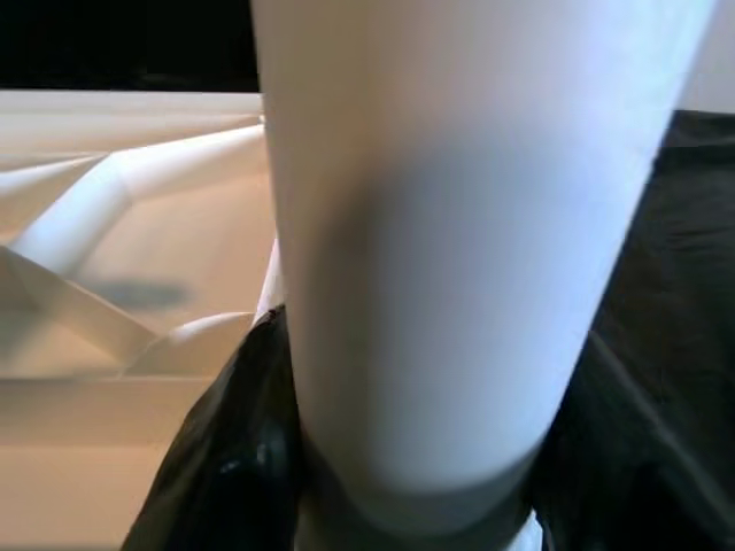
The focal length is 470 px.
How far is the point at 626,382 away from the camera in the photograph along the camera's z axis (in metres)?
0.060

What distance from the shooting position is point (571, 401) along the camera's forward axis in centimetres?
6.0

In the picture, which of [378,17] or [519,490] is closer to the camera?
[378,17]

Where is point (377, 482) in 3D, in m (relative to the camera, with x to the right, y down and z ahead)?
(0.001, 0.027, 0.058)

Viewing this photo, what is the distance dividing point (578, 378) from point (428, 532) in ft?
0.093

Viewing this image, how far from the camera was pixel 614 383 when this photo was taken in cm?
5.9

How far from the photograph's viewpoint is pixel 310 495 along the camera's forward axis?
67mm

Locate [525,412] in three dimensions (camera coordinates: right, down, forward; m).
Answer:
(0.019, 0.017, 0.056)

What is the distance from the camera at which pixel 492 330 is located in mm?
50

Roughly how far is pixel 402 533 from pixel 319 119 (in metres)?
0.054

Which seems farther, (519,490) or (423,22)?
(519,490)

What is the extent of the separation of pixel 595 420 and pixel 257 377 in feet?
0.141

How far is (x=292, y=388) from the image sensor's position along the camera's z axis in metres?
0.063

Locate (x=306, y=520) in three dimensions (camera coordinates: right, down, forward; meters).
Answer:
(-0.010, 0.038, 0.070)

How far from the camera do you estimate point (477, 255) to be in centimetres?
4.8

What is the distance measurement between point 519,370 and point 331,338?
2.2cm

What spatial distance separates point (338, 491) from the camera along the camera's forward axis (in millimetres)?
62

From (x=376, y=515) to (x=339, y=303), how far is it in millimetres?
30

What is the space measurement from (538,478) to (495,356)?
26mm

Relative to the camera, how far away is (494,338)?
0.050 m

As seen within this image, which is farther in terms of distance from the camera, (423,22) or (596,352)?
(596,352)
